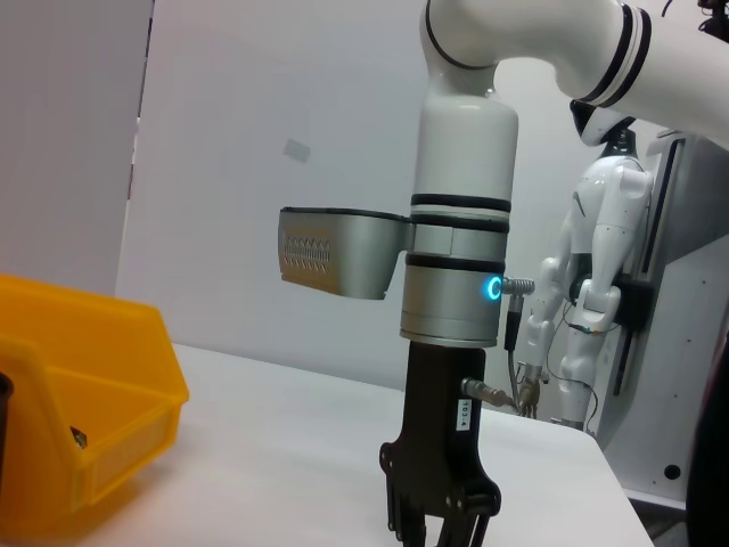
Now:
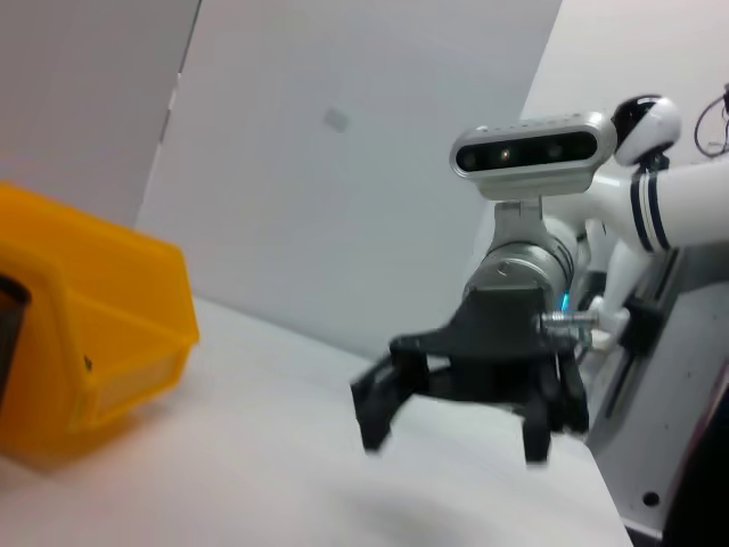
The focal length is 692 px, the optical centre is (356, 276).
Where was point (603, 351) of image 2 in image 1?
[600, 332]
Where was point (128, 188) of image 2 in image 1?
[102, 250]
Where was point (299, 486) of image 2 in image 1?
[309, 526]
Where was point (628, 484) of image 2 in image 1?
[646, 461]
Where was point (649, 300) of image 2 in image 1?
[638, 274]
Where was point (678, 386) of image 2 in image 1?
[679, 355]
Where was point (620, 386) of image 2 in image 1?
[623, 364]
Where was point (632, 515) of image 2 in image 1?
[656, 490]
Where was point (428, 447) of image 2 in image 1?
hidden
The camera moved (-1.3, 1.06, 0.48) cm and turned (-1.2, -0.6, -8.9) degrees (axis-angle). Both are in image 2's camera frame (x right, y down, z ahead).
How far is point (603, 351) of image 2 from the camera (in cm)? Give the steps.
Same point in image 1: (600, 332)
Lens distortion: small
Corrected for the turn = (600, 332) rotated by (1.2, 0.6, 8.9) degrees = (597, 355)
Shift in x = 597 - 603 = -6 px, too small to triangulate
Depth: about 177.7 cm
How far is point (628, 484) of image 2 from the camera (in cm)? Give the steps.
Same point in image 1: (646, 461)
Lens distortion: small
Corrected for the turn = (646, 461) rotated by (1.2, 0.6, 8.9) degrees = (622, 489)
Shift in x = 622 - 628 = -6 px, too small to triangulate
Depth: about 197.0 cm
